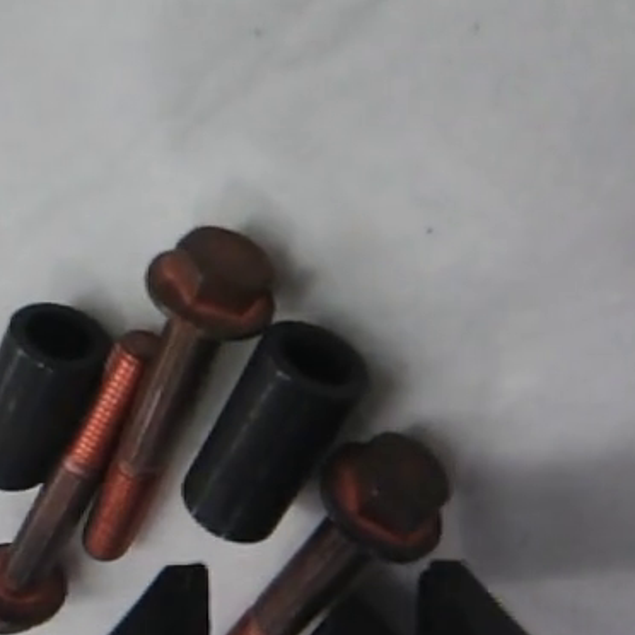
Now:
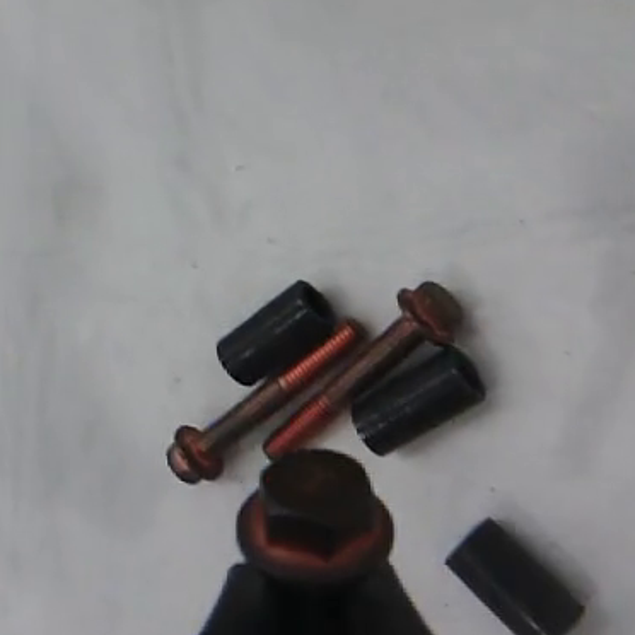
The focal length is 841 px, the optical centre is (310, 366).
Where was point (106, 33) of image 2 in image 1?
out of view
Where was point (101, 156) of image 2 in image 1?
out of view
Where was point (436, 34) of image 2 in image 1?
out of view
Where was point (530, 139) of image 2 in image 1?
out of view
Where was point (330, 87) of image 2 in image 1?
out of view
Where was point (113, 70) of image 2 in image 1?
out of view
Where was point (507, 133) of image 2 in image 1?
out of view
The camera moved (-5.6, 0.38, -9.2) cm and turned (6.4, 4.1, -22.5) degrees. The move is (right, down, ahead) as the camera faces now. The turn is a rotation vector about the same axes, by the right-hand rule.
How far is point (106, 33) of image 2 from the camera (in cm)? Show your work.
Same point in image 1: out of view, so can't triangulate
Estimated depth: about 27.3 cm
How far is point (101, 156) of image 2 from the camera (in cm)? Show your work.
Same point in image 1: out of view, so can't triangulate
Estimated depth: about 27.6 cm
